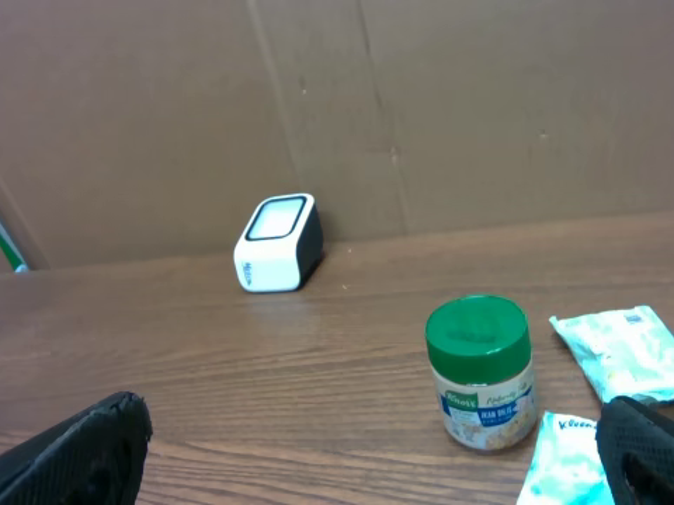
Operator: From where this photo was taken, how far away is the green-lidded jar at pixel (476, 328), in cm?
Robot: 28.5cm
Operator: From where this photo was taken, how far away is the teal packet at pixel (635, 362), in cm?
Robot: 30.8cm
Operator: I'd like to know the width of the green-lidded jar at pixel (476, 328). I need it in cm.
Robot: 5.9cm
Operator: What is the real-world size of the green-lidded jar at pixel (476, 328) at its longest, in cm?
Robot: 10.1cm
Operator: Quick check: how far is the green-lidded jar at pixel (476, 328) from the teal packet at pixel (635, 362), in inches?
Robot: 4.7in
